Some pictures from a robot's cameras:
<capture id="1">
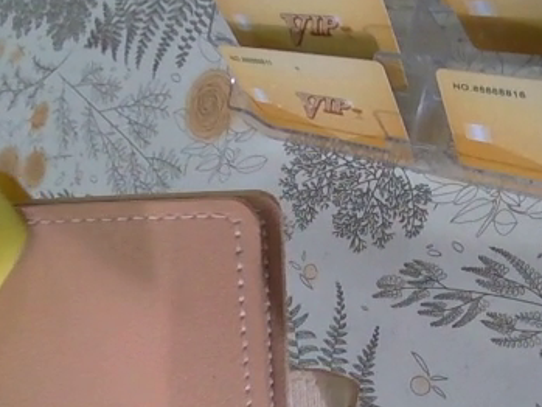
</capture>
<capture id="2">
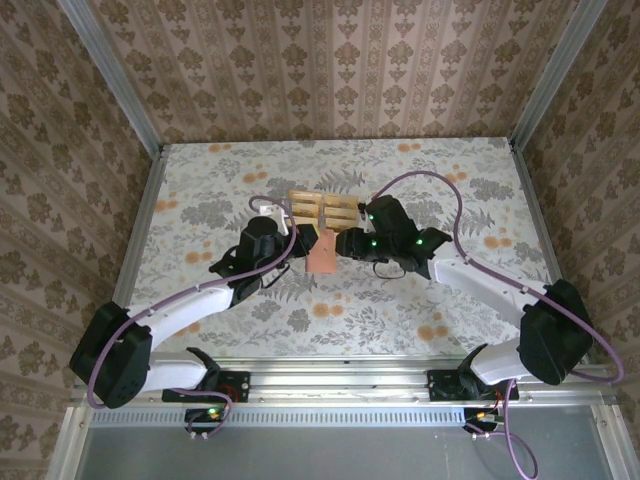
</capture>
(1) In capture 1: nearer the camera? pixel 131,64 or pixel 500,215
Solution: pixel 500,215
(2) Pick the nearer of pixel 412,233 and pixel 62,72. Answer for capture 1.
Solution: pixel 412,233
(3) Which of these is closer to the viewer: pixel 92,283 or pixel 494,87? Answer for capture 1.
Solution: pixel 92,283
